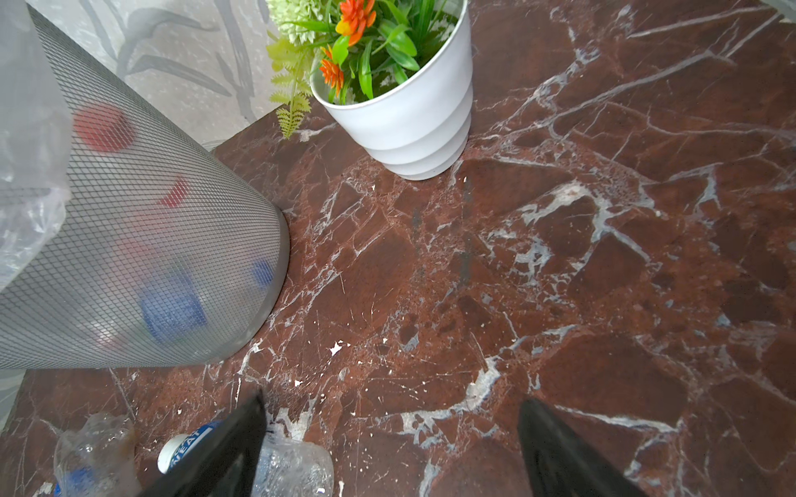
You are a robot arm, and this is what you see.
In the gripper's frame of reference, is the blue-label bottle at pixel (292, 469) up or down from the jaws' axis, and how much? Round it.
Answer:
Down by 0.16 meters.
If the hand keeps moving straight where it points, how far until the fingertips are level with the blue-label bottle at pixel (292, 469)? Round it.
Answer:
~0.07 meters.
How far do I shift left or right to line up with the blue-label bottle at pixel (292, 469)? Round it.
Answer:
Left by 0.07 meters.
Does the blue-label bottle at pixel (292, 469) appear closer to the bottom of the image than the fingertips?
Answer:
Yes.
